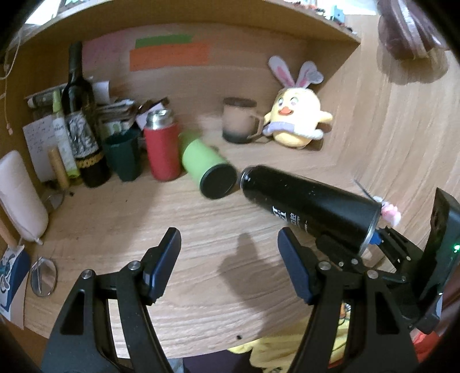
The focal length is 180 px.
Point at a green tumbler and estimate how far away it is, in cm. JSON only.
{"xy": [214, 175], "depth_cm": 26.4}
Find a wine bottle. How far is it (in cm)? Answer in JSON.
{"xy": [82, 148], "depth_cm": 23.4}
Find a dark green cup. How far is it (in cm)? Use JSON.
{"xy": [120, 148], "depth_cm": 26.0}
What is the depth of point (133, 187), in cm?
30.1
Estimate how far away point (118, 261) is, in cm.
18.0
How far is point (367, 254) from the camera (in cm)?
20.2
